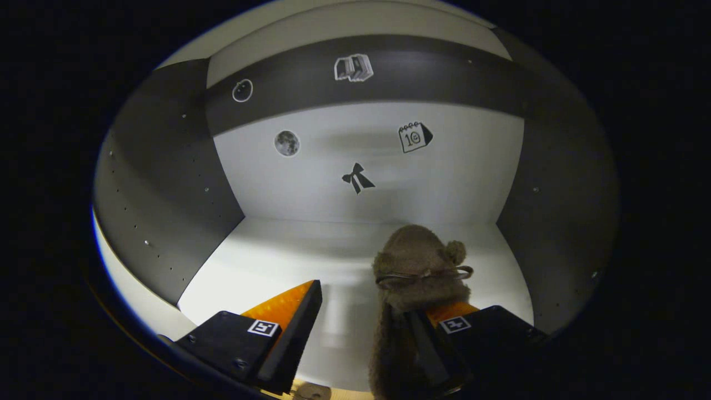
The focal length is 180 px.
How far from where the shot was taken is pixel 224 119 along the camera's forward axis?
198 millimetres

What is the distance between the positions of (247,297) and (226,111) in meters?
0.320

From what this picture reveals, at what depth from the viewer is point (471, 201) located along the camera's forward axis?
23.2cm

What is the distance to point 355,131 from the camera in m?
0.201

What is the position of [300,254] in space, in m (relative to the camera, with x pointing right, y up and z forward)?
(-0.082, -0.082, 0.241)

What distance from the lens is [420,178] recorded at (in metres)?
0.226

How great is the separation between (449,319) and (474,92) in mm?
258

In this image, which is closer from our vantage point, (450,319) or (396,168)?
(450,319)

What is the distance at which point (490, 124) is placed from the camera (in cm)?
15.8

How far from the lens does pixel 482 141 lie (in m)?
0.176

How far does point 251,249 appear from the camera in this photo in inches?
9.82

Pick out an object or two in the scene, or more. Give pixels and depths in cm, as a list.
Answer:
- white cabinet shelf (278,261): 22.8 cm
- brown fuzzy shoe (417,265): 11.9 cm

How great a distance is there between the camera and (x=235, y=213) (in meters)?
0.303

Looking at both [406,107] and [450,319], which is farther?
[406,107]

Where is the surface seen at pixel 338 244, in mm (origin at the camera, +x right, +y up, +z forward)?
(-27, -66, 255)

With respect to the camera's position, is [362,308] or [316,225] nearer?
[362,308]

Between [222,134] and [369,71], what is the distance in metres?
0.259

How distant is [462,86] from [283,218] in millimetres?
374
